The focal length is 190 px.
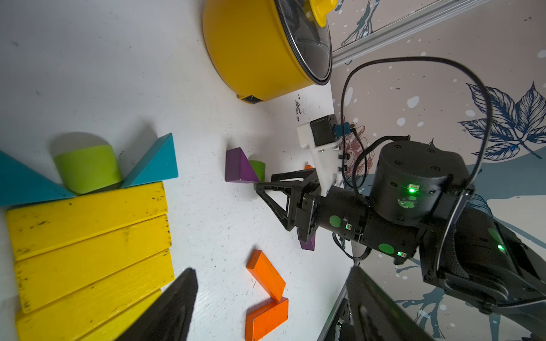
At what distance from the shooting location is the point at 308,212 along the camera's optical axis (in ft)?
0.758

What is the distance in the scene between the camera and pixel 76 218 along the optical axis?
134mm

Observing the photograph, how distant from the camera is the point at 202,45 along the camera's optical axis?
0.257 m

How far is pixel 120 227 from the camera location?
0.505ft

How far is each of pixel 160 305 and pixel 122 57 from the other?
208mm

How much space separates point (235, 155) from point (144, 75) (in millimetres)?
125

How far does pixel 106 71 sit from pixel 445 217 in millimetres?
328

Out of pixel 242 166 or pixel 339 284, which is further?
pixel 339 284

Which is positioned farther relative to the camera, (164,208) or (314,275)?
(314,275)

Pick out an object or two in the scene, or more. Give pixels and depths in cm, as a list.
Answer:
- green rounded block [89, 168]: 14.2 cm

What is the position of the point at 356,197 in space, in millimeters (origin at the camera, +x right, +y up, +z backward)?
(106, -36, -242)

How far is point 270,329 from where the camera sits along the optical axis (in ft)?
0.938

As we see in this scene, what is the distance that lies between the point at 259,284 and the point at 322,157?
20.7 centimetres

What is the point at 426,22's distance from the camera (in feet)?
1.892

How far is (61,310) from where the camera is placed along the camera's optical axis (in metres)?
0.125

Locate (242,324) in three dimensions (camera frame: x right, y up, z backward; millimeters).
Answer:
(-40, -201, -261)

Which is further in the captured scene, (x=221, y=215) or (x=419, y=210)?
(x=221, y=215)

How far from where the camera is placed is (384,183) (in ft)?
0.599
